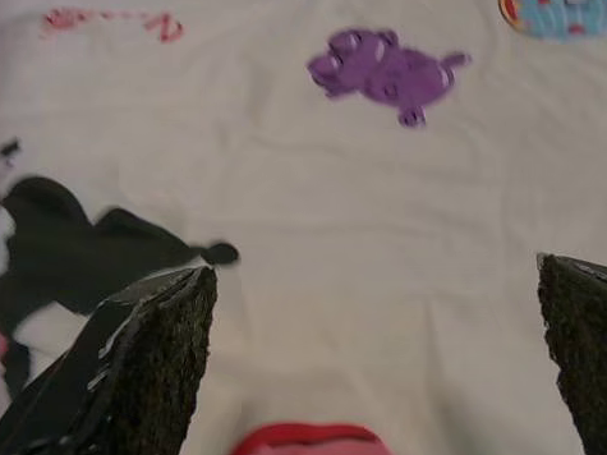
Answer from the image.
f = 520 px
Q: distance from camera to the spot at <13, 156>? Reply in plain English.
A: I'd say 36.4 centimetres.
Q: Tell me how far into the scene the spot at <464, 435> sits, measured from the camera. Reply in plain English.
A: Somewhere near 20.3 centimetres.
Q: Tell me the distance between the camera and the spot at <114, 248>. Reply in plain English.
A: Its depth is about 29.4 centimetres.
Q: Tell me how far it is between the spot at <253, 327> and the spot at <464, 435>. Reply in plain English.
A: About 10.6 centimetres, straight-line.
Q: Compute the depth of the spot at <169, 183> in camera coordinates. Reply in plain English.
A: About 32.8 centimetres.
Q: When you look at this photo, can you tell me which of the two, the spot at <27, 208> or the spot at <274, 339>, is positioned farther away from the camera that took it? Reply in plain English.
A: The spot at <27, 208> is the farther one.
